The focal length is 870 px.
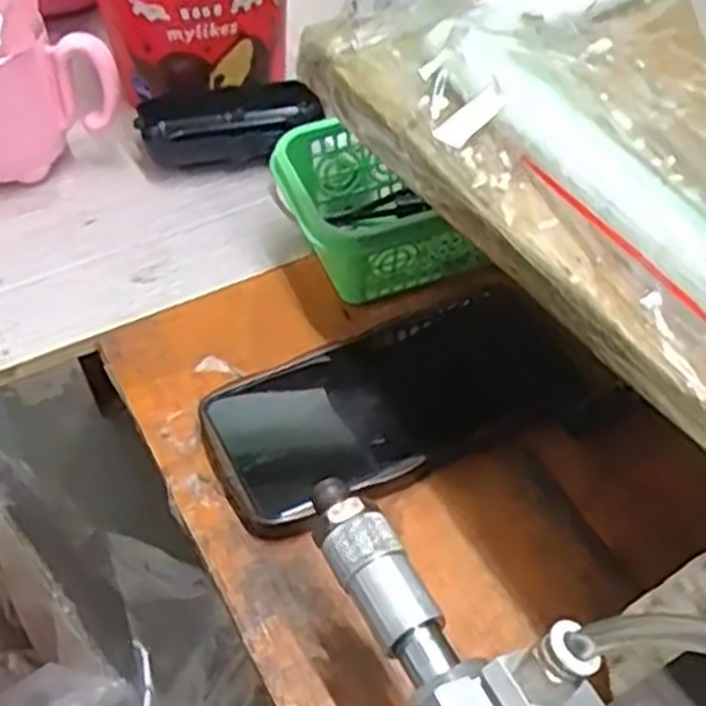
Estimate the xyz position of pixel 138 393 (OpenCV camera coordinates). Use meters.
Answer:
(-0.101, 0.020, 0.410)

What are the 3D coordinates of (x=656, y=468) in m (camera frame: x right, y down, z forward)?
(0.127, 0.049, 0.367)

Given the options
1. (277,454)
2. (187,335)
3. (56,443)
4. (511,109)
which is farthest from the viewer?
(56,443)

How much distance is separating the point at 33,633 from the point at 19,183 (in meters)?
0.378

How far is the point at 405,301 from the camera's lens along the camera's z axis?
44.4cm

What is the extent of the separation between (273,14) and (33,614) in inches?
19.09

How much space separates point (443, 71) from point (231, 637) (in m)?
0.437

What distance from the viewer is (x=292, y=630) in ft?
1.083

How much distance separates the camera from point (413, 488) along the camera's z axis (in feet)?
1.211

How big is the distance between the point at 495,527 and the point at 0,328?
0.269 metres

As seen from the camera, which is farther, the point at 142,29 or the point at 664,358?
the point at 142,29

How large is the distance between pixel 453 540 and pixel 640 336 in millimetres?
142

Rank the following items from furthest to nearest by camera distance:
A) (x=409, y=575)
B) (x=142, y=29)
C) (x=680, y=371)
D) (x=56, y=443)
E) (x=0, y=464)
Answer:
(x=56, y=443) → (x=0, y=464) → (x=142, y=29) → (x=409, y=575) → (x=680, y=371)

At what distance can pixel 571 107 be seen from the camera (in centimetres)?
30.0

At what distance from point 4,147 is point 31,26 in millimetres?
68

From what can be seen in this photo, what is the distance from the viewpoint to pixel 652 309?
24.8 cm

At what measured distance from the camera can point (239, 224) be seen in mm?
491

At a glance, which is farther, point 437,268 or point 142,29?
point 142,29

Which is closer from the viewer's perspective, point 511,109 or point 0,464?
point 511,109

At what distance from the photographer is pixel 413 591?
0.264 meters

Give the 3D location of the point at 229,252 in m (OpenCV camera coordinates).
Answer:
(-0.067, -0.054, 0.476)

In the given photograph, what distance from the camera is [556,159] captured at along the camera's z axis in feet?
0.940

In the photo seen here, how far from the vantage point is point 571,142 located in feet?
0.945
